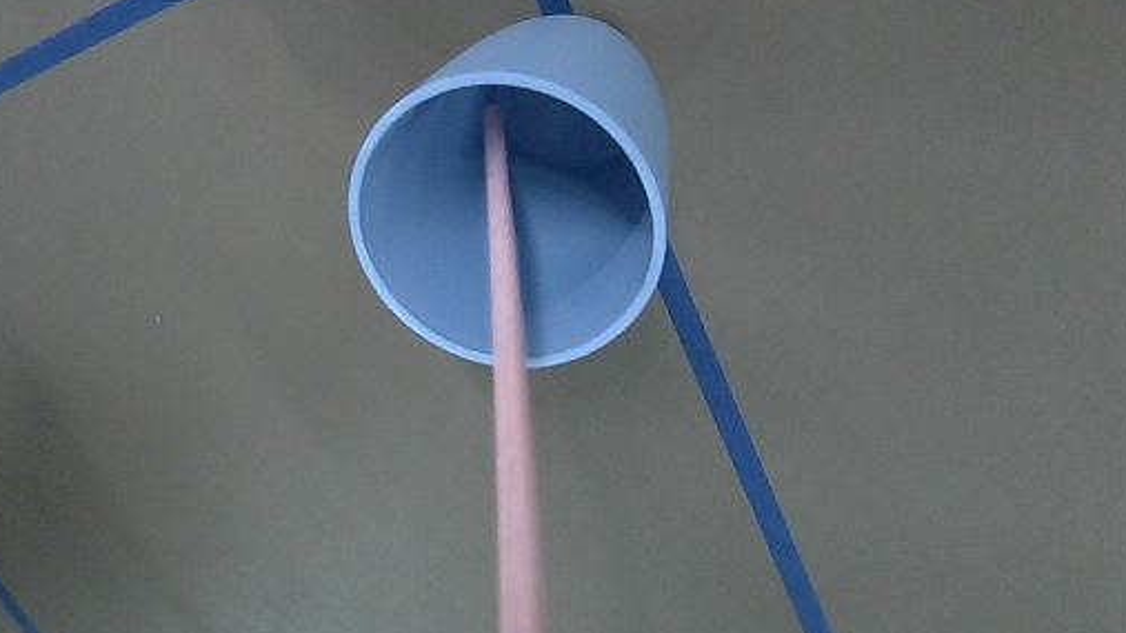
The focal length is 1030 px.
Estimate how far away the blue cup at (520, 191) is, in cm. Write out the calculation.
Actual span: about 7.6 cm
Edges: (349, 191), (665, 191)
Apparent span = 665 - 349 = 316 px
Distance from the camera = focal length * actual span / apparent span = 1030 * 7.6 / 316 = 24.8 cm
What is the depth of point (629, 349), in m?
0.375
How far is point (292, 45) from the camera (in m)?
0.358
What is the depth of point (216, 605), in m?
0.505
